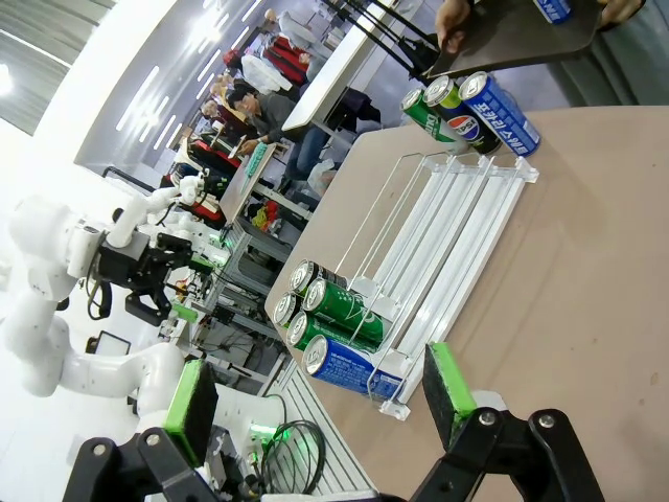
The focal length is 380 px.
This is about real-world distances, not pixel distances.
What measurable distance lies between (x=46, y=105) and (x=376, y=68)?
372.5 cm

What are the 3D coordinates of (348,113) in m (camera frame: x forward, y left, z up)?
(3.112, -0.114, 1.258)

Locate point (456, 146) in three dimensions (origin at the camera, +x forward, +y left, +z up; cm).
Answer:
(60.9, -20.6, 19.3)

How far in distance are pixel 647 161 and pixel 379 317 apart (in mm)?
418

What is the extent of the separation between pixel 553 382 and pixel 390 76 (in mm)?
3940

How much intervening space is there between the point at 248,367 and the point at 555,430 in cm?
334.3

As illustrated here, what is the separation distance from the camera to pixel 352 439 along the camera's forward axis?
0.526m

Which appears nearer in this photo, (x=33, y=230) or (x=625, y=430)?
(x=625, y=430)

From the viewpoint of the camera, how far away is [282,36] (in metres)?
4.349

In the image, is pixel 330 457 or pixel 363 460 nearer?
pixel 363 460

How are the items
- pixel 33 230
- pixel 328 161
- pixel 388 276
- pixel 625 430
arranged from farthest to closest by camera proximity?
pixel 328 161 > pixel 388 276 > pixel 33 230 > pixel 625 430

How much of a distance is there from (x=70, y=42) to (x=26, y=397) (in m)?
3.539

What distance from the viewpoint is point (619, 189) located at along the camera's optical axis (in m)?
0.337

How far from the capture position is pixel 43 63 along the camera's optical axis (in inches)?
110.22

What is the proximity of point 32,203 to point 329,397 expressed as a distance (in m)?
0.578

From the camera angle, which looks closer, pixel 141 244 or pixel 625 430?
pixel 625 430

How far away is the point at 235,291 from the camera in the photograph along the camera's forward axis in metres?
2.922

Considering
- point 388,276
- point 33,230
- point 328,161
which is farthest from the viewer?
point 328,161

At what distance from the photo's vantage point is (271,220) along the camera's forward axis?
3817 mm

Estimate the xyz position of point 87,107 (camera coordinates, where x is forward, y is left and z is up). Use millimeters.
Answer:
(3191, 2620, 1613)

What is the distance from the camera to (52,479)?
208.6 centimetres

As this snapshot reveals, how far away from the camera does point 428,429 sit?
1.395 ft

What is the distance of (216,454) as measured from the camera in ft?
3.541
